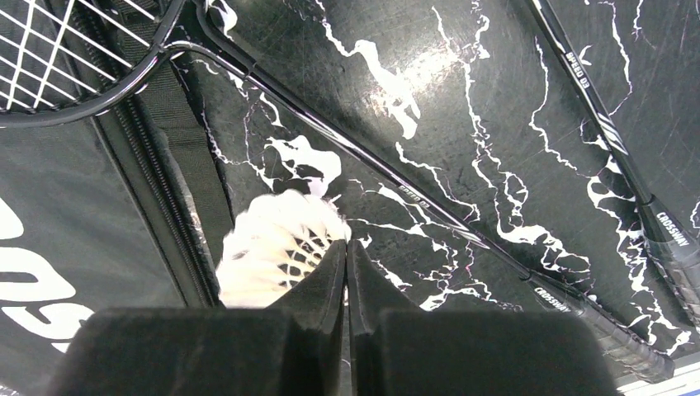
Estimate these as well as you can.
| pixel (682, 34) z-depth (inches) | 6 |
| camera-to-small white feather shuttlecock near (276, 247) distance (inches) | 6 |
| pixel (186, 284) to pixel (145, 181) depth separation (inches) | 2 |
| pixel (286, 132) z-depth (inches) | 7 |
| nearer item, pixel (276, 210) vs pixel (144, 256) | pixel (276, 210) |
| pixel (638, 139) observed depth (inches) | 7 |
